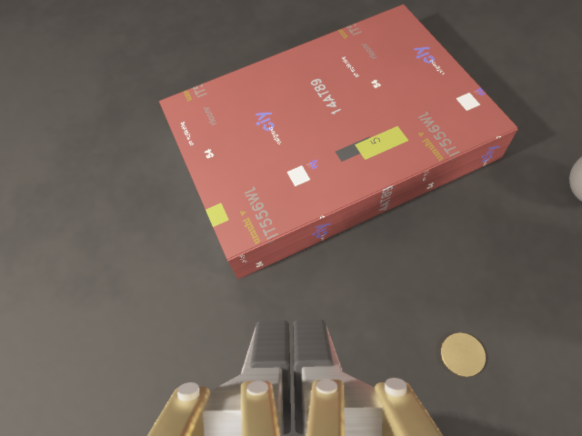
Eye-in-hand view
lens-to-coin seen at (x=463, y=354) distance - 11 inches
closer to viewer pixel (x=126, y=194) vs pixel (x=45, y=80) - pixel (x=126, y=194)
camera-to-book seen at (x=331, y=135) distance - 13 inches
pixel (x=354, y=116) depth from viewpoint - 13 inches
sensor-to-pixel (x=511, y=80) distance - 15 inches
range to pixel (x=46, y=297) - 12 inches
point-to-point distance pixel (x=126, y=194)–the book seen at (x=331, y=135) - 6 inches
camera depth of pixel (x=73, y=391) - 11 inches
